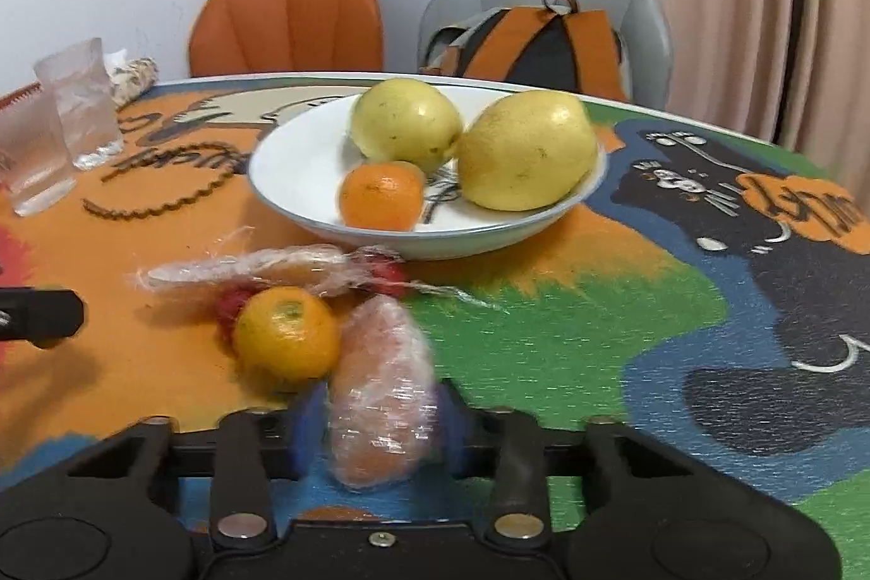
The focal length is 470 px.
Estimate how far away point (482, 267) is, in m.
0.232
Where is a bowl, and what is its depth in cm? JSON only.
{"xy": [303, 160], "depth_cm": 29.6}
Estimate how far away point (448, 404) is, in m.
0.114
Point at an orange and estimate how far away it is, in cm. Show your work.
Pixel: (380, 194)
Edges: (338, 196), (423, 196)
Size in the image = 423 - 338 = 85 px
Real size ~ 4.1 cm
Depth = focal length * real size / size in the image = 470 * 4.1 / 85 = 22.7 cm
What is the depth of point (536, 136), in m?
0.216
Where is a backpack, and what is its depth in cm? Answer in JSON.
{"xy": [545, 46], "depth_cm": 65.2}
